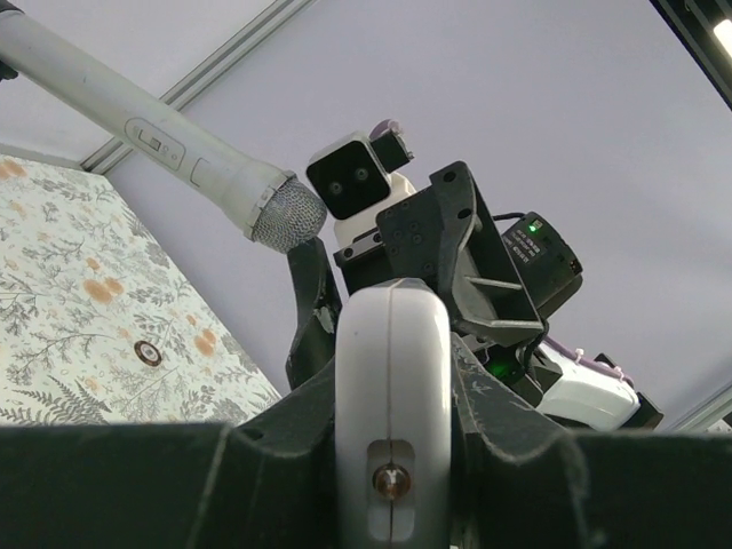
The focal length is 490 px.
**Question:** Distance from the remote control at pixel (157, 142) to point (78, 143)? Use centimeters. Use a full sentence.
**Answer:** Measured point to point, point (78, 143) and the remote control at pixel (157, 142) are 70 cm apart.

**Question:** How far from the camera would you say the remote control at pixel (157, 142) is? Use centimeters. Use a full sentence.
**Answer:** In this image, the depth of the remote control at pixel (157, 142) is roughly 29 cm.

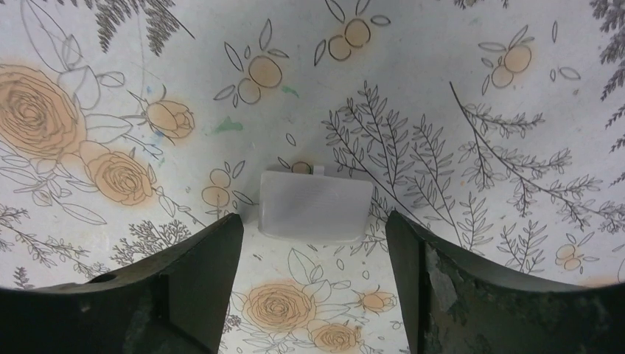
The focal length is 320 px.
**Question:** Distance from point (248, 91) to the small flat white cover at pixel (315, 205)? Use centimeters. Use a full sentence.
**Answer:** Measured point to point, the small flat white cover at pixel (315, 205) and point (248, 91) are 6 cm apart.

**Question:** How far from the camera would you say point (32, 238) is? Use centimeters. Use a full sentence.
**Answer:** In this image, the depth of point (32, 238) is roughly 16 cm.

